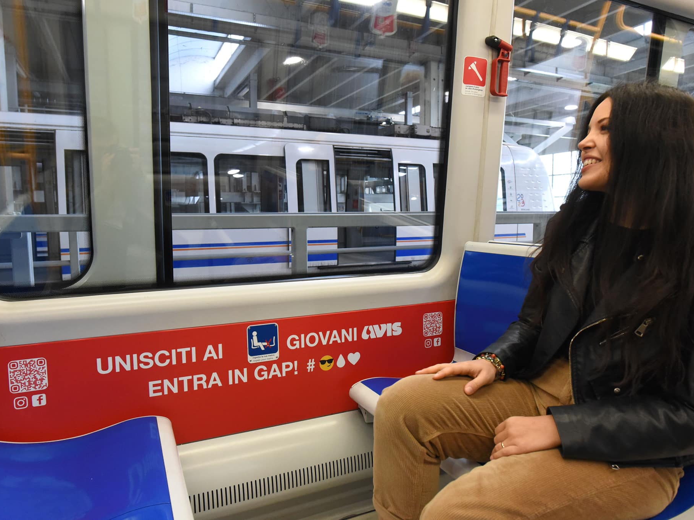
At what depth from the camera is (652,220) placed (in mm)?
1048

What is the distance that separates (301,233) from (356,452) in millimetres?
1000

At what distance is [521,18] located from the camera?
2351 millimetres

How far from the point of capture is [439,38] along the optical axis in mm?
2021

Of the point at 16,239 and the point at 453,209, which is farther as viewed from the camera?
the point at 453,209

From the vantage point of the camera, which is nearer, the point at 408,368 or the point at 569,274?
the point at 569,274

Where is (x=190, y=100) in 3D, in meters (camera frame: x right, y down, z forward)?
(-0.57, -0.58, 1.79)

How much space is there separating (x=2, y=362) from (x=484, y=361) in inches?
54.0

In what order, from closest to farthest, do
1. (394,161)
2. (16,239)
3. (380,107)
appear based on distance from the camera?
(16,239) < (380,107) < (394,161)

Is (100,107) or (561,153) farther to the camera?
(561,153)

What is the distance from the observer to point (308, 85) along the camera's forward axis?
2015 millimetres

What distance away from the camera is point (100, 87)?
1.51 meters

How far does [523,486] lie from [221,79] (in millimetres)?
1778

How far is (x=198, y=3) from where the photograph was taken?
1.70m

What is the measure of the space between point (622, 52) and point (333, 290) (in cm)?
213

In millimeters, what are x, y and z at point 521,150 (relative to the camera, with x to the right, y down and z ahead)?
(2415, -1519, 6619)

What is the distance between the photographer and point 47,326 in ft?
4.80

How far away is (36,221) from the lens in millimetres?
1520

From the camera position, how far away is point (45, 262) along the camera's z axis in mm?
1532

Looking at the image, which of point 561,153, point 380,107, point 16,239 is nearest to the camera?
point 16,239

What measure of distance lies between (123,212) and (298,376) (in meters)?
0.83

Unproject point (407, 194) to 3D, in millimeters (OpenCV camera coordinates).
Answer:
(338, -365, 2699)

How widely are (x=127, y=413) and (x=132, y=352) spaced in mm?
210
